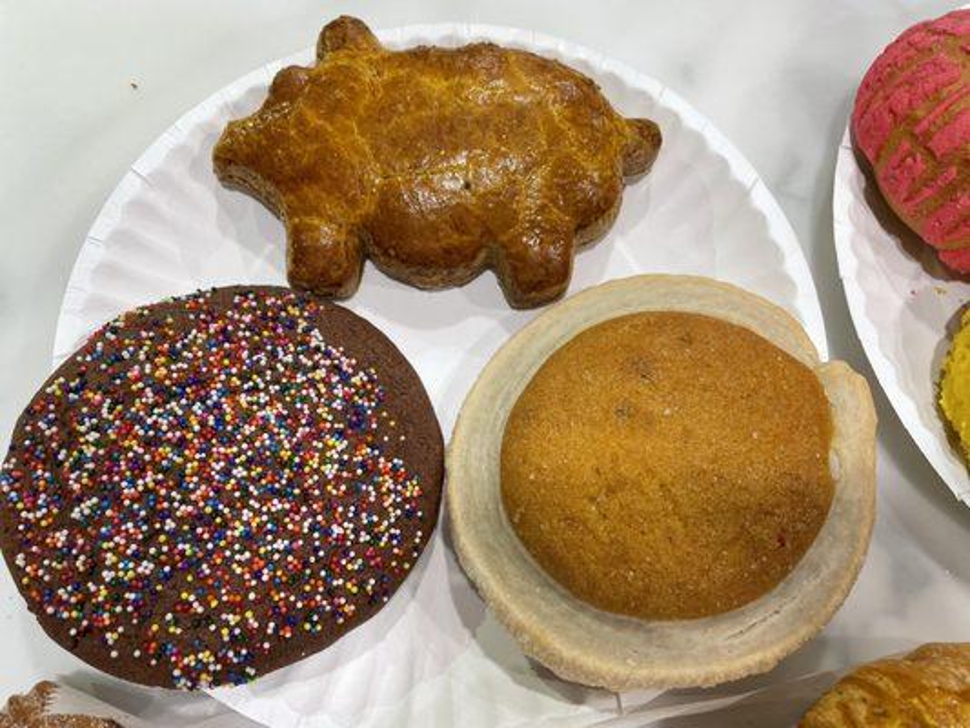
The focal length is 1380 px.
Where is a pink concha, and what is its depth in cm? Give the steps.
Pixel: (923, 131)
Edge pixels: (914, 26), (947, 264)
Size in pixels = sqrt((947 - 914)^2 + (264 - 26)^2) = 240 px
Real size: about 7.4 cm
Distance from the camera = focal length * real size / size in pixels = 1380 * 7.4 / 240 = 42.5 cm
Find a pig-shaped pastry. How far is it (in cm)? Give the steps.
Pixel: (435, 162)
Edge pixels: (213, 155), (646, 170)
Size in pixels = sqrt((646 - 213)^2 + (170 - 155)^2) = 433 px
Real size: about 12.9 cm
Distance from the camera = focal length * real size / size in pixels = 1380 * 12.9 / 433 = 41.1 cm
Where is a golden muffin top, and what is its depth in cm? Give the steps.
Pixel: (668, 465)
Edge pixels: (501, 479), (828, 450)
Size in pixels = sqrt((828 - 501)^2 + (479 - 450)^2) = 328 px
Real size: about 8.9 cm
Distance from the camera = focal length * real size / size in pixels = 1380 * 8.9 / 328 = 37.4 cm
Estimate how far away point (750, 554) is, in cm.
37.0
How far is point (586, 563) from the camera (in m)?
0.373
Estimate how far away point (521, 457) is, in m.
0.381
